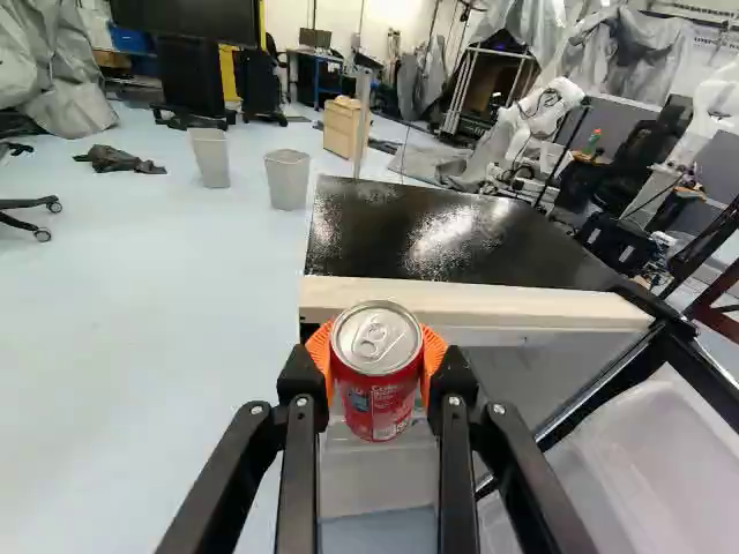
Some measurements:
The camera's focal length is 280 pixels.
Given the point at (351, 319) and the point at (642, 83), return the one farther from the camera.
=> That would be the point at (642, 83).
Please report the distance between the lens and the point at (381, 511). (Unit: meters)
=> Roughly 0.76 metres from the viewpoint.
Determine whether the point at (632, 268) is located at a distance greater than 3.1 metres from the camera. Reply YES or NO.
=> NO
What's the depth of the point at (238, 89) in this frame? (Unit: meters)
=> That's 4.11 metres.
